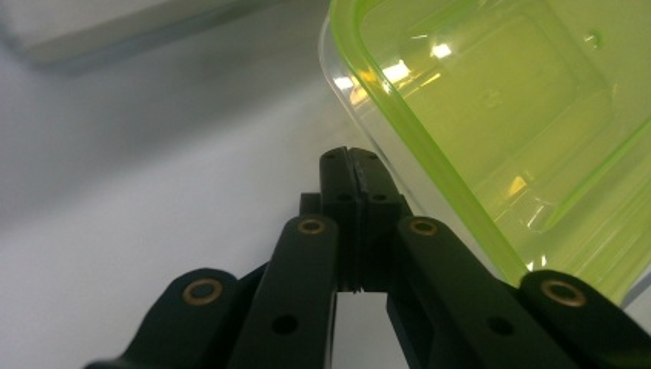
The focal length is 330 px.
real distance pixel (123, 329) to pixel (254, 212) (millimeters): 54
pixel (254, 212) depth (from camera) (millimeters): 118
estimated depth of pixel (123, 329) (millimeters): 104
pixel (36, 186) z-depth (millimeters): 105
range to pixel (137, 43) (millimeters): 118
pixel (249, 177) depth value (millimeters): 119
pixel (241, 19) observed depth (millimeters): 128
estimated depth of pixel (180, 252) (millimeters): 111
